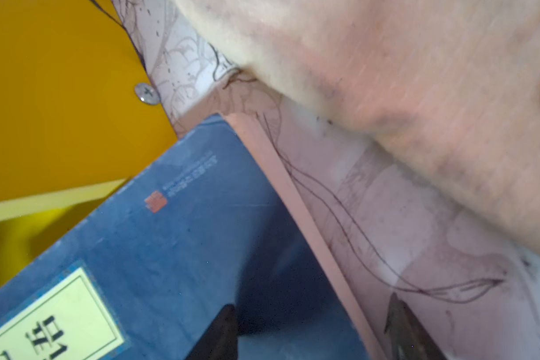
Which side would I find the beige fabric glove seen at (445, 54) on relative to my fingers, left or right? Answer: To center on the beige fabric glove seen at (445, 54), the arm must translate right.
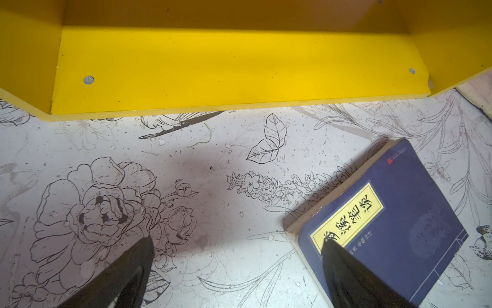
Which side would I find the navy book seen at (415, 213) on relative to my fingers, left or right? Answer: To center on the navy book seen at (415, 213), the arm must translate right.
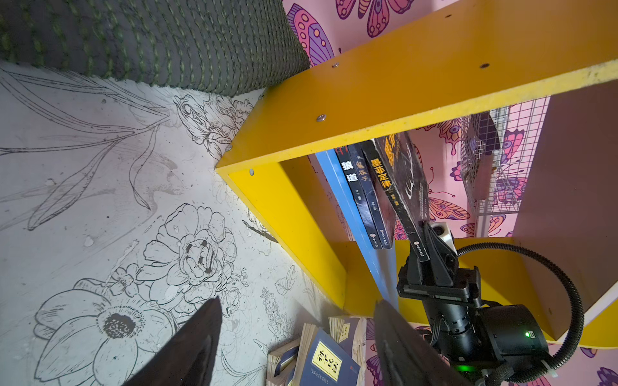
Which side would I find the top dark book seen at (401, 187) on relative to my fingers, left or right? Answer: To center on the top dark book seen at (401, 187), the arm must translate right.
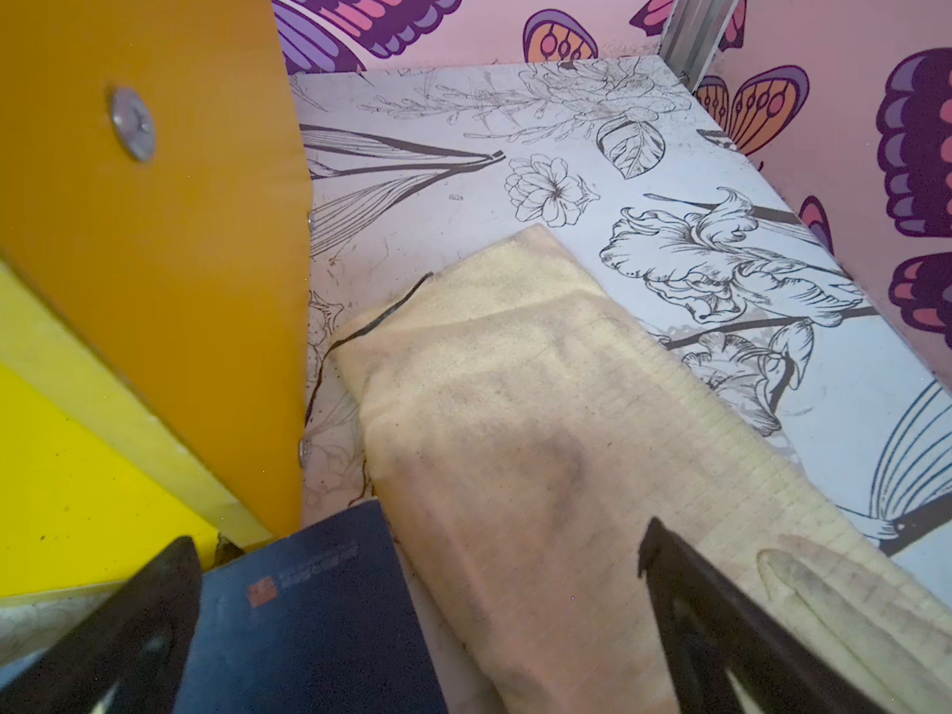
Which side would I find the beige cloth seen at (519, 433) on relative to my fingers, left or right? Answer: To center on the beige cloth seen at (519, 433), the arm must translate right.
